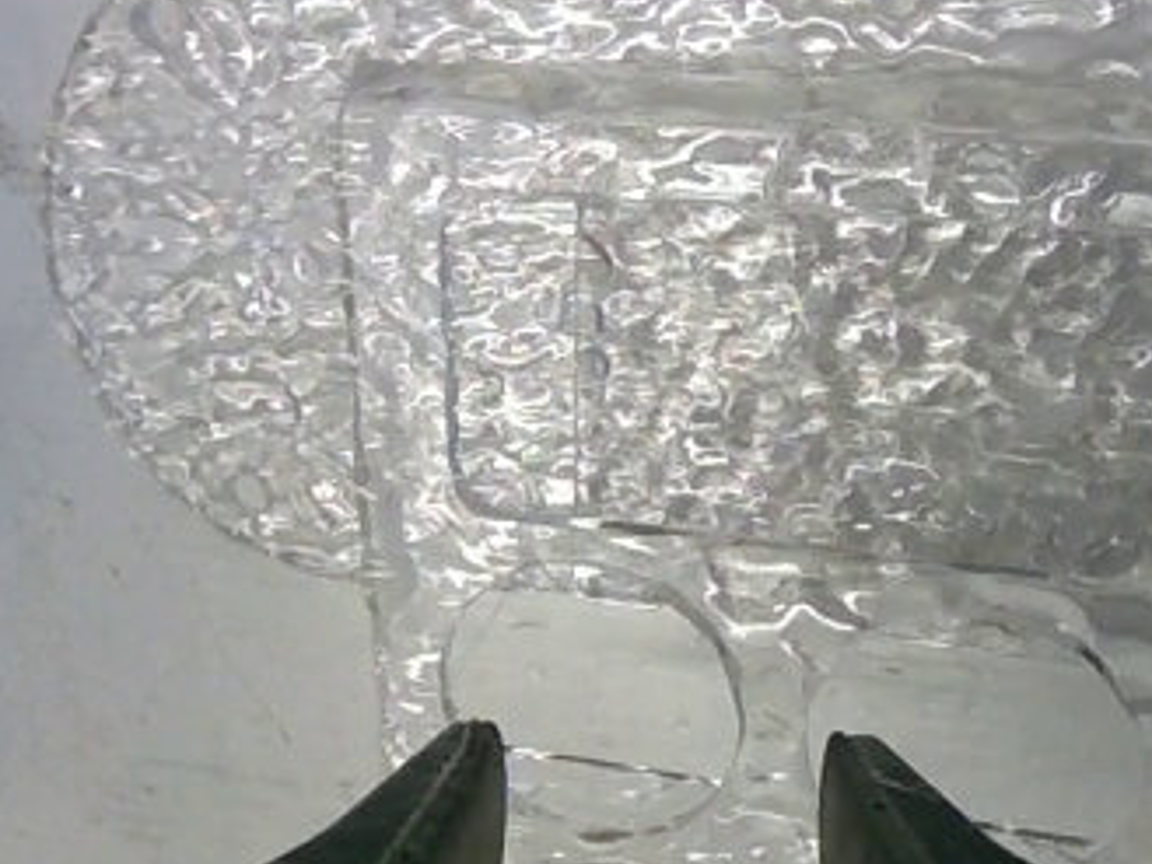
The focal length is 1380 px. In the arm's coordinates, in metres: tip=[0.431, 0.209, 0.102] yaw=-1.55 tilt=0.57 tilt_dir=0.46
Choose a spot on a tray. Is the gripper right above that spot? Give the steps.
Tray: pixel (204, 141)
Going straight down, the gripper lands at: (807, 514)
Error right in the picture ~ -0.110 m
Error up in the picture ~ 0.058 m
Picture right, in the arm's axes = (cos(yaw), sin(yaw)) = (cos(-1.55), sin(-1.55)) = (0.021, -1.000)
Picture up, in the arm's axes = (-sin(yaw), cos(yaw)) = (1.000, 0.021)
Move = error right * picture right + error up * picture up = -0.110 * (0.021, -1.000) + 0.058 * (1.000, 0.021) = (0.056, 0.111) m
New position = tip + move = (0.431, 0.209) + (0.056, 0.111) = (0.487, 0.320) m
Distance to move = sqrt(0.056**2 + 0.111**2) = 0.124 m
Lined up (within 0.02 m)? 0.124 >= 0.02, so no
